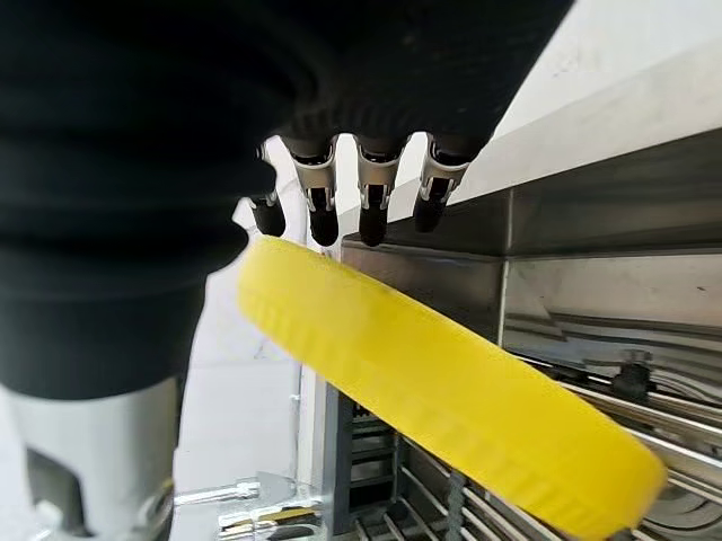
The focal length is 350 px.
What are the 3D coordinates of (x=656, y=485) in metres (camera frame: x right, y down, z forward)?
(0.094, 0.059, 0.106)

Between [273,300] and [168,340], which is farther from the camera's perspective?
[273,300]

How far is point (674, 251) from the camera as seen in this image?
244 mm

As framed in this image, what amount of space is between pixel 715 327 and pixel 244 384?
1.538 ft

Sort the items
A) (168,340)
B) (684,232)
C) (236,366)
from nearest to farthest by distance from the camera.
(168,340)
(684,232)
(236,366)

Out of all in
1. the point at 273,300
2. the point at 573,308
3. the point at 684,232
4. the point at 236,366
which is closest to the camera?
the point at 273,300

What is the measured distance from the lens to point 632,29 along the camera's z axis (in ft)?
0.44

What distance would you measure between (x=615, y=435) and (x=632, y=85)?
9.8cm

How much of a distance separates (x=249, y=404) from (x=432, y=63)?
0.50 meters

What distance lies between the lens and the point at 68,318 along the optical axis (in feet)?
0.17

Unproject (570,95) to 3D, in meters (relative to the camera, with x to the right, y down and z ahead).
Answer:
(0.102, -0.087, 0.160)

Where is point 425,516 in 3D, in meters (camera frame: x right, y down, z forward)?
(0.082, 0.226, 0.354)

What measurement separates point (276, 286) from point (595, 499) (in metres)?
0.11

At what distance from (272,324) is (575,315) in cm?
30.8

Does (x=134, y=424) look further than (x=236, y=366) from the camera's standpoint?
No

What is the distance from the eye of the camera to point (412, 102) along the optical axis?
2.97 inches

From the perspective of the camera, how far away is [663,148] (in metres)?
0.10

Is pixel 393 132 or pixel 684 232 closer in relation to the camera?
pixel 393 132

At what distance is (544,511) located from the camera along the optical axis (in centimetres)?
10.1

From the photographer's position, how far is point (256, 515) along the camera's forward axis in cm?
49.8

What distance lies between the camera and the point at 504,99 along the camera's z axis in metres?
0.08

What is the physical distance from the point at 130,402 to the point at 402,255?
1.017 ft

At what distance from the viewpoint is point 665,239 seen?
22.2 cm
